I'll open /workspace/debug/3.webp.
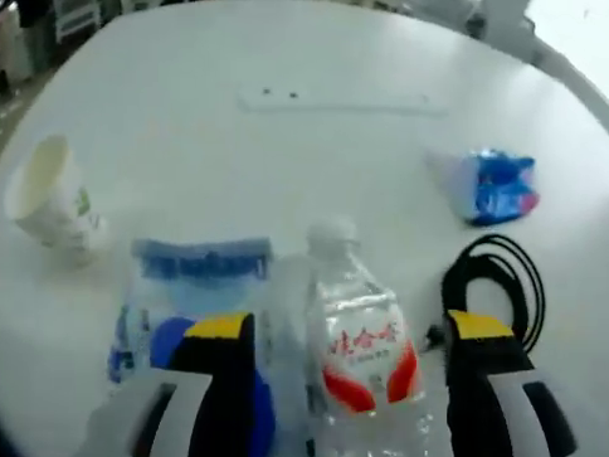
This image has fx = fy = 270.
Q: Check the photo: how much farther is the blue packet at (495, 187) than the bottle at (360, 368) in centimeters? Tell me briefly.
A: That's about 12.0 cm.
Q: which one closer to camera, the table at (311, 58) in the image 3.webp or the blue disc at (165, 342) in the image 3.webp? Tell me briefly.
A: The blue disc sits closer.
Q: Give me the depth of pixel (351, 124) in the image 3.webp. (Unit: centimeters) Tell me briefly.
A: 26.8 cm.
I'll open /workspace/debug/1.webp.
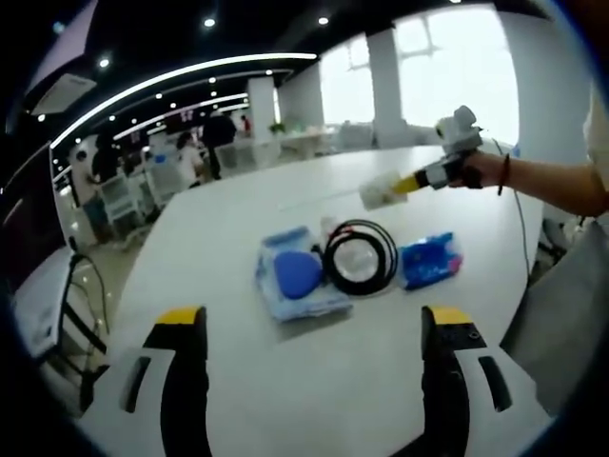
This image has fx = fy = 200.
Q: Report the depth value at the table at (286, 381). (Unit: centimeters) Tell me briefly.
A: It's about 16.7 cm away.
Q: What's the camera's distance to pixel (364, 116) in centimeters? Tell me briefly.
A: 319.5 cm.
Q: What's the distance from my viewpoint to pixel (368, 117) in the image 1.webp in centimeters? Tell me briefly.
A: 312.5 cm.
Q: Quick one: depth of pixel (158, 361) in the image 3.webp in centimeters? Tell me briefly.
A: Around 13.0 cm.
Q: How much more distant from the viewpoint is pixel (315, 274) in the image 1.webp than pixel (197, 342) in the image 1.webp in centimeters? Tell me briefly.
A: Something like 23.9 cm.
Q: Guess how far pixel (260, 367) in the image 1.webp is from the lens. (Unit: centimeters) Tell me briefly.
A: I'd estimate 18.3 cm.
